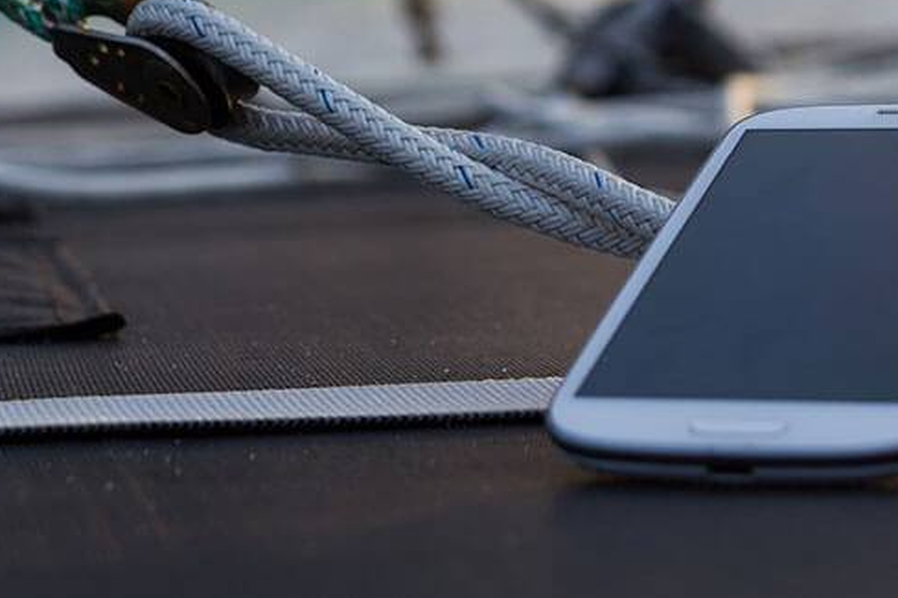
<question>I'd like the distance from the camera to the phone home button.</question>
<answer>55 centimeters.</answer>
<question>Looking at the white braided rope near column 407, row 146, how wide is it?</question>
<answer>1 centimeter.</answer>
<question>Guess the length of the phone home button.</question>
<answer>2 centimeters.</answer>
